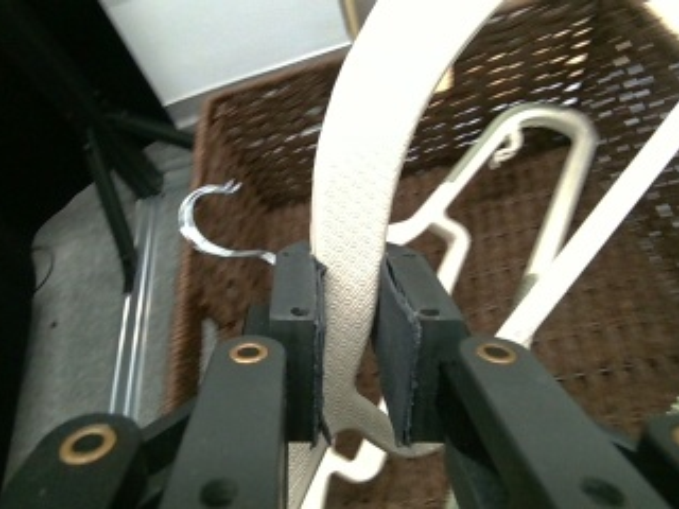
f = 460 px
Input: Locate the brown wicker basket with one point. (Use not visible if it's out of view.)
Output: column 677, row 213
